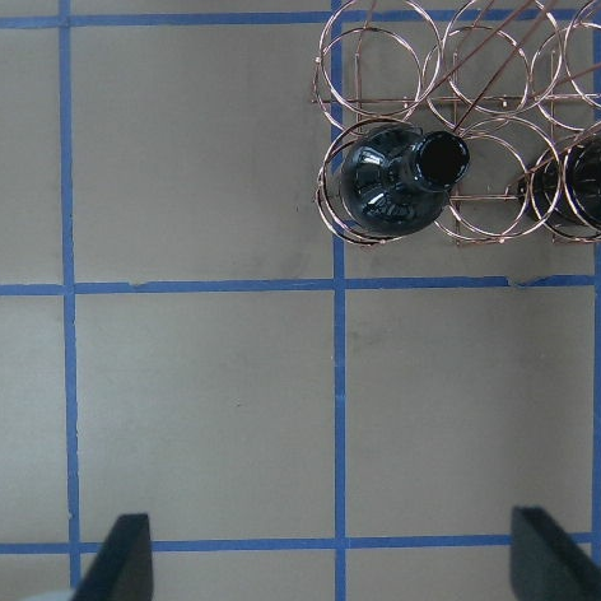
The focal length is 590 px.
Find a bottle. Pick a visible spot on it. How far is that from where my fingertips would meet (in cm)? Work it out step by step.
Where the fingertips would meet: pixel (326, 518), depth: about 16.0 cm
Bottle: pixel (411, 159), depth: about 28.4 cm
Ahead = object depth - fingertip depth = 28.4 - 16.0 = 12.4 cm
Right of the fingertips: about 5.0 cm
Down from the fingertips: about -12.8 cm
Total distance = sqrt(ahead^2 + right^2 + down^2) = sqrt(12.4^2 + 5.0^2 + (-12.8)^2) = 18.5 cm
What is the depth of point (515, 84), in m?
0.53
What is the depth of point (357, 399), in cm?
53.9
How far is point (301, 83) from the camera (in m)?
0.53
